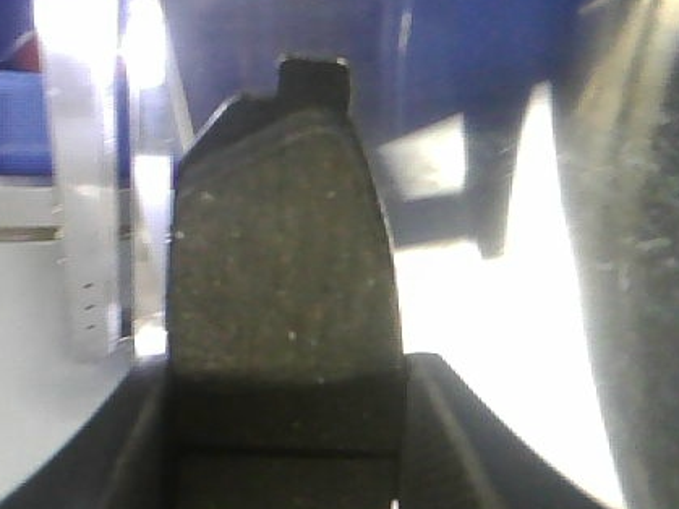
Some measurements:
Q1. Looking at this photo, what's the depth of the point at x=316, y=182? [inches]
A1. 4.2 inches

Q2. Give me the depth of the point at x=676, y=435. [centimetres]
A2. 36.0 centimetres

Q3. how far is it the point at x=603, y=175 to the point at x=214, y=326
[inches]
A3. 15.1 inches

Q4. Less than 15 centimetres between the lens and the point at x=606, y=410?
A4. No

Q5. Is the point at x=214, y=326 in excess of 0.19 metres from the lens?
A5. No

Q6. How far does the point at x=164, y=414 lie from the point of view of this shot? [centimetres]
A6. 10.9 centimetres

